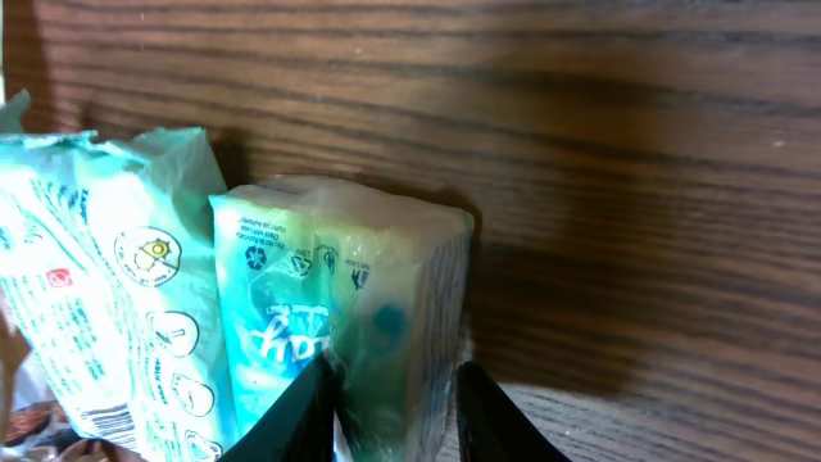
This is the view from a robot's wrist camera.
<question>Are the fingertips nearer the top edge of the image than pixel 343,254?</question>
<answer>no</answer>
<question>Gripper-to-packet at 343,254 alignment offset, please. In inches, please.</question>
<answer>left 0.4 inches, then up 1.4 inches</answer>
